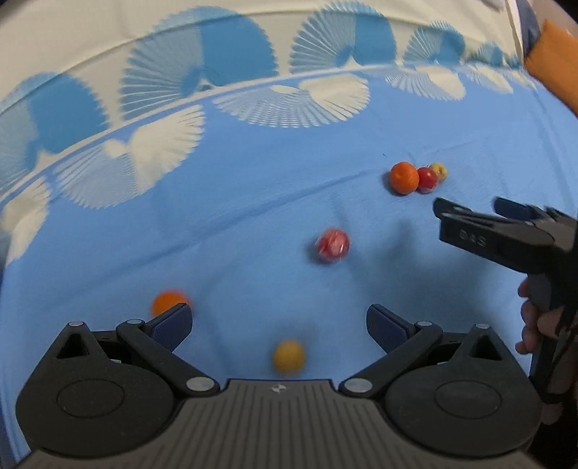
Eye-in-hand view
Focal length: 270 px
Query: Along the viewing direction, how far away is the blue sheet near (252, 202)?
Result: I'd say 0.29 metres.
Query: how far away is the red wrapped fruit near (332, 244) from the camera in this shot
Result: 0.23 metres.
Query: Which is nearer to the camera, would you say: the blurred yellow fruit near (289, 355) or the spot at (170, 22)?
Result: The blurred yellow fruit near (289, 355).
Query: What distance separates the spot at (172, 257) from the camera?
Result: Approximately 0.27 metres.
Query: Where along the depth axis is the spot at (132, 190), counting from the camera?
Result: Looks like 0.32 metres.
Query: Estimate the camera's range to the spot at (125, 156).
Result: Its depth is about 0.35 metres.
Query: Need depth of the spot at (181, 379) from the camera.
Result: About 0.06 metres from the camera.
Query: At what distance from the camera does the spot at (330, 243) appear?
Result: It's roughly 0.23 metres from the lens.
